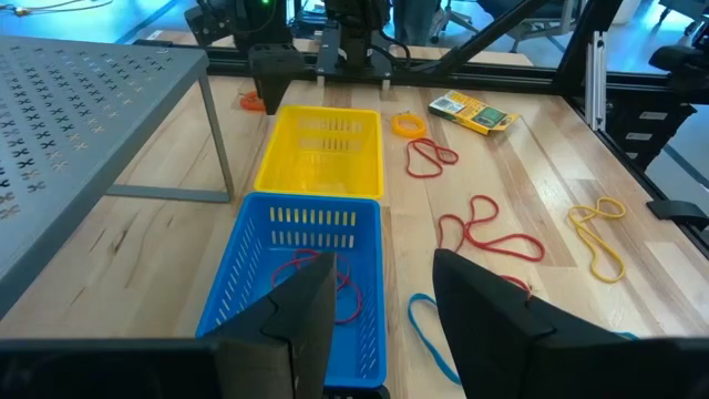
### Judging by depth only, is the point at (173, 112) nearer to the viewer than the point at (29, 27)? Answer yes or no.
Yes.

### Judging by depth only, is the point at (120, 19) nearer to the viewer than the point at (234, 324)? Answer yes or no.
No.

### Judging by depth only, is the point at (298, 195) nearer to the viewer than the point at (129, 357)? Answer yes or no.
No.

